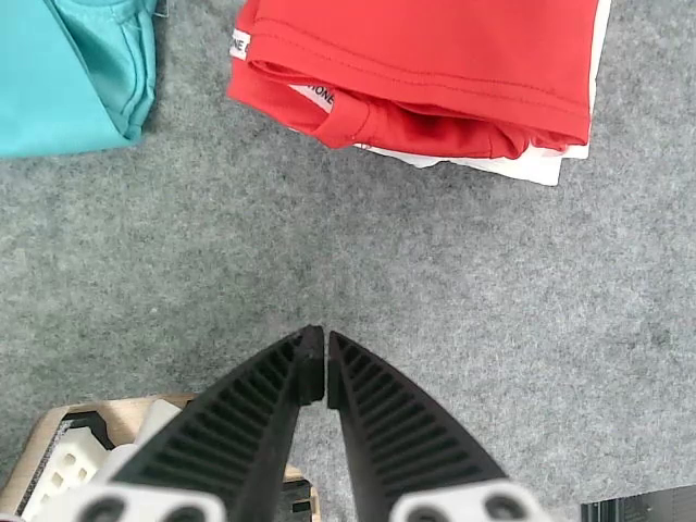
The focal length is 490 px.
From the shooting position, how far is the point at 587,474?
0.286 meters

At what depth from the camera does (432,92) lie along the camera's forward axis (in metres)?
0.190

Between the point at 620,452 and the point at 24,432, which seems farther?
the point at 620,452

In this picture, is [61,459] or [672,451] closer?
[61,459]

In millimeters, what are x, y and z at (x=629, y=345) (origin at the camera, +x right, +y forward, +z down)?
(161, 281, 50)

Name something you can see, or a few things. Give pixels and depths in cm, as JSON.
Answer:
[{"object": "red shirt", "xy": [424, 65], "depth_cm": 19.2}]

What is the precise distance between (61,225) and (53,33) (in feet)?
0.258

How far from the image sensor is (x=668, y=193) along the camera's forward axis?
274 mm

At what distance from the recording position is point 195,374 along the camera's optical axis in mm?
238

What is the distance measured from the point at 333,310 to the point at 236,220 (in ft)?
0.213

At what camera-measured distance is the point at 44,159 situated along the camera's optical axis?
21.4 cm

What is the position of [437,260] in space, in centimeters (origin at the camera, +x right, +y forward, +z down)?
(4.8, 25.4, 0.1)

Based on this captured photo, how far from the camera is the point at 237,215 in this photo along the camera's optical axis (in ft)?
0.761

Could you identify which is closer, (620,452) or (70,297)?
(70,297)

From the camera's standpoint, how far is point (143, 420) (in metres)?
0.231

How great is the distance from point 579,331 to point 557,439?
2.50 inches

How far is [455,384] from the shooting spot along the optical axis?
10.46 inches

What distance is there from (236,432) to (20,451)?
197 millimetres
